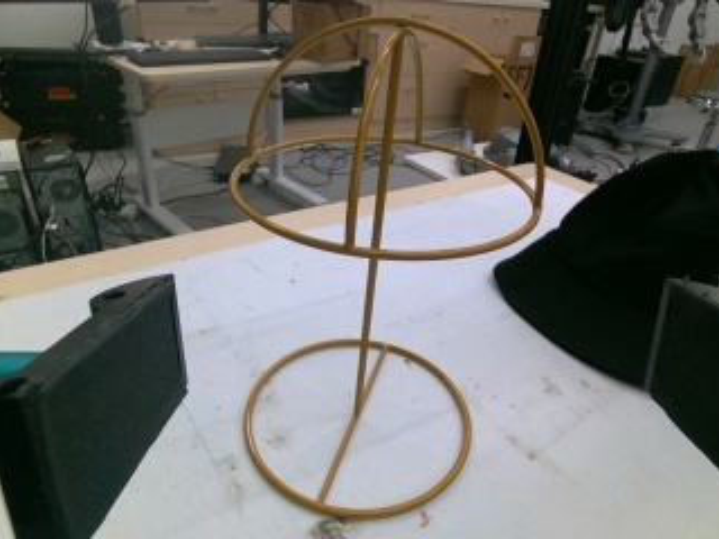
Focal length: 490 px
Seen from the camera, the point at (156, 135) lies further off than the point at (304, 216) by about 49 inches.
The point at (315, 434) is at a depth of 13 inches.
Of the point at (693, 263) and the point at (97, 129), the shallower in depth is the point at (693, 263).
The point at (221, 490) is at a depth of 11 inches.
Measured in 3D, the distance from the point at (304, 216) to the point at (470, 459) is 16 inches.
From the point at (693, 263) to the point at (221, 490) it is 17 inches.
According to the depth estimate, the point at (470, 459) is 13 inches from the camera.
